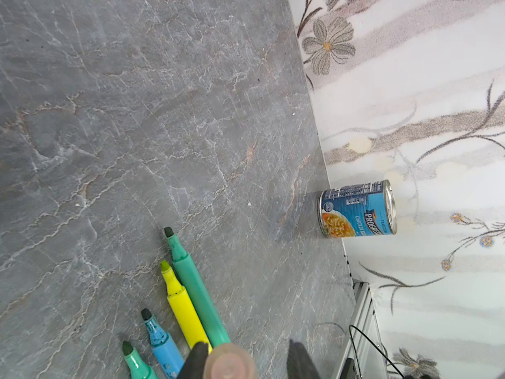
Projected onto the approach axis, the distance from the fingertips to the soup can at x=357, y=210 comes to 31.8 cm.
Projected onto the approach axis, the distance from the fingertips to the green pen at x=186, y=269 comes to 10.9 cm.
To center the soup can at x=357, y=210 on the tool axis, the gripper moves 17.4 cm to the right and 12.3 cm down.
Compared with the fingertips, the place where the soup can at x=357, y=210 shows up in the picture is higher.
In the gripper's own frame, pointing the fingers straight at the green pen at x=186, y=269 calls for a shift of 4.9 cm to the left and 5.6 cm down.
